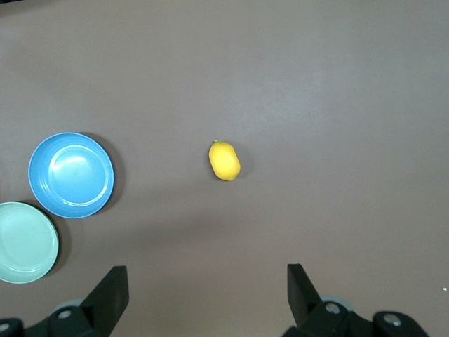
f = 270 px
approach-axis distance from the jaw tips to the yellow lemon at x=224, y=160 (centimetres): 40
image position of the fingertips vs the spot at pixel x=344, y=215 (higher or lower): lower
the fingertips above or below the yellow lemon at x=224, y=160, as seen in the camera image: below
